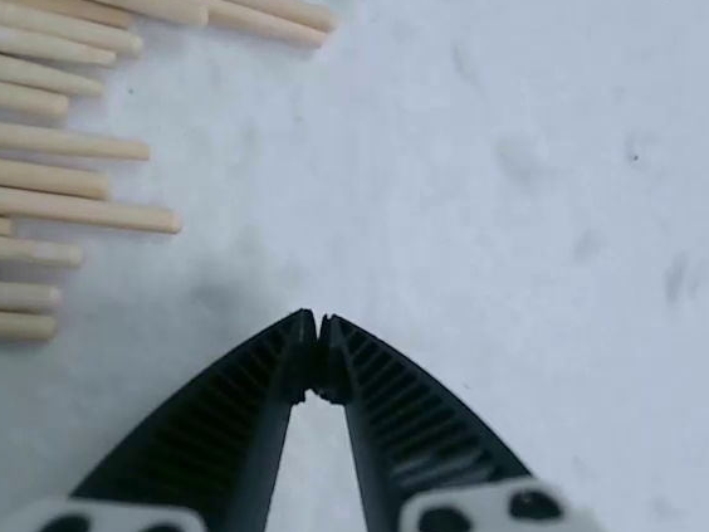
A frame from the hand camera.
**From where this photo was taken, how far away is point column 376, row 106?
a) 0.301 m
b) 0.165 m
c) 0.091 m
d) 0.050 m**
b

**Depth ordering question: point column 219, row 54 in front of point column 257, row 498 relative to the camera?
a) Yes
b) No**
b

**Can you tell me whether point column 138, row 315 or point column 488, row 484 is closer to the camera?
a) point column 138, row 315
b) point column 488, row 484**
b

